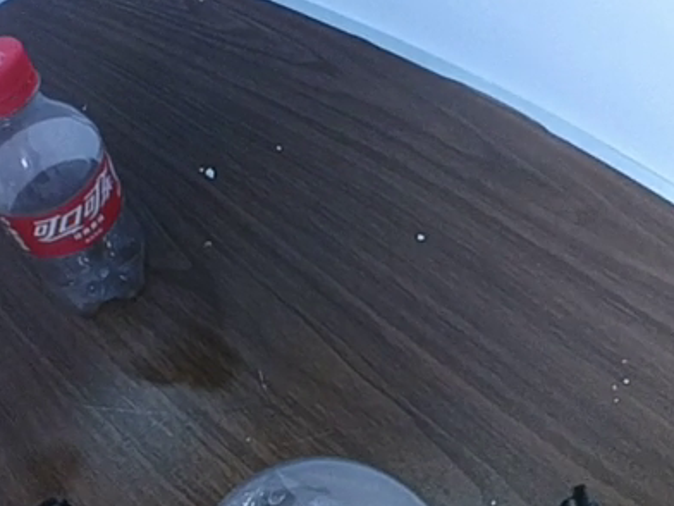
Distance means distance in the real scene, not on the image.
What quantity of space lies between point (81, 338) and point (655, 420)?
31.5 cm

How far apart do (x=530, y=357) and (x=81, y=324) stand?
0.24 metres

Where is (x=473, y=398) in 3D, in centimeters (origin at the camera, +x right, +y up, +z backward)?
(6.9, -7.3, -28.3)

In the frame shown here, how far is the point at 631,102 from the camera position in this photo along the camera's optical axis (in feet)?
1.18

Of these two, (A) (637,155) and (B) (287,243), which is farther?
(A) (637,155)

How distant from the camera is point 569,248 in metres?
0.33

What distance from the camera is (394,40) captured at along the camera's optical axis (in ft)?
1.48

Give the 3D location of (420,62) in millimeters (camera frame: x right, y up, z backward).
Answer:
(67, 149, -442)

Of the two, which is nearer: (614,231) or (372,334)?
(372,334)

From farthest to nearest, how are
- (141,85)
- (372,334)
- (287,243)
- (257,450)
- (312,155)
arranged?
(141,85) → (312,155) → (287,243) → (372,334) → (257,450)

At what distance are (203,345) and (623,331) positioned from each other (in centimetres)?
23.2

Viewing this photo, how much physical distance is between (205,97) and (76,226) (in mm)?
192

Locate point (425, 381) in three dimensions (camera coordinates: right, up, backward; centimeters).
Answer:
(4.5, -6.5, -28.9)

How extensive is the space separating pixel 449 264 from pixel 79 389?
21.4cm

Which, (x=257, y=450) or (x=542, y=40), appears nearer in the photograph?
(x=257, y=450)

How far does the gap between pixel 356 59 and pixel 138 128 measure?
6.71 inches

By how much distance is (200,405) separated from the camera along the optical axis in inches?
10.99

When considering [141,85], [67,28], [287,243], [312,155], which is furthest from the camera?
[67,28]

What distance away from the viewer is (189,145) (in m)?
0.38

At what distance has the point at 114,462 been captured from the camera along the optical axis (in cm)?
26.0

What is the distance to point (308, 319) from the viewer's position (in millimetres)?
308

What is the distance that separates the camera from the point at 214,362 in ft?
0.96

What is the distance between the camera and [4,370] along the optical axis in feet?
0.93
